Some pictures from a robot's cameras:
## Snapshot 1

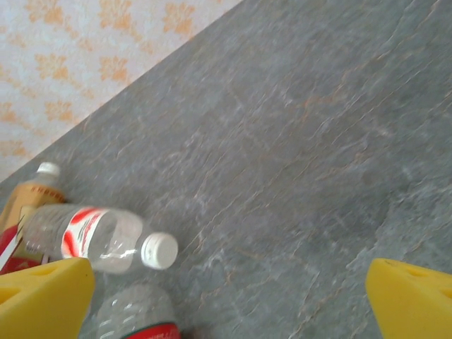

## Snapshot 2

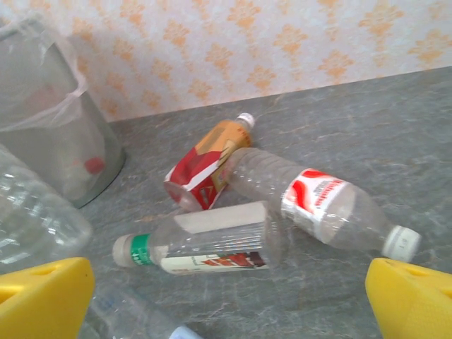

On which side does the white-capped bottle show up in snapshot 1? Left
